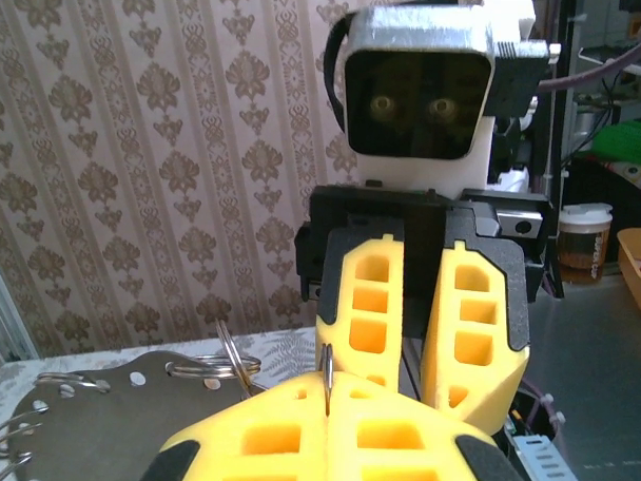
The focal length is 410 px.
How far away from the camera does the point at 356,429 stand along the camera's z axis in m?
0.070

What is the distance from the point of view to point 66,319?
793 mm

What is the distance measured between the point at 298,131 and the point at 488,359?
0.597m

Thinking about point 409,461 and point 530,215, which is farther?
point 530,215

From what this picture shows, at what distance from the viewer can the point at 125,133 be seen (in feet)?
2.176

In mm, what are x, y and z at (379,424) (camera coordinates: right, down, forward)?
(10, 32, 72)

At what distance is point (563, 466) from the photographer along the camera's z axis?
1.437 feet

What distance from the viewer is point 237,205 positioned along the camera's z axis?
71.3 centimetres

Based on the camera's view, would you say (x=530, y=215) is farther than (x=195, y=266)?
No

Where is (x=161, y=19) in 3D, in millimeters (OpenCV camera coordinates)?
(-235, -327, 603)

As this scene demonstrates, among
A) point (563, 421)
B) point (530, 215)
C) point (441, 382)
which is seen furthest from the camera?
point (563, 421)

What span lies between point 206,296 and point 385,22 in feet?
2.377

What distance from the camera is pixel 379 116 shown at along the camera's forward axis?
132 mm

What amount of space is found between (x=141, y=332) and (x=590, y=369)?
76.7 cm

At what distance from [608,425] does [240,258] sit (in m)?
0.586

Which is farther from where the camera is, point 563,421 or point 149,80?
point 149,80

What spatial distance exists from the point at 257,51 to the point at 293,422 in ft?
2.113

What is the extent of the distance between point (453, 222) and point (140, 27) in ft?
2.094

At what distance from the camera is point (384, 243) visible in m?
0.141

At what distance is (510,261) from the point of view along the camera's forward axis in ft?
0.435

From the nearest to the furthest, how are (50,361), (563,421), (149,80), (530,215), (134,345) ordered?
(530,215), (563,421), (149,80), (50,361), (134,345)

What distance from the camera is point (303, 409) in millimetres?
73

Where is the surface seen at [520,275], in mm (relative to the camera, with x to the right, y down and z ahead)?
(63, 11, 129)
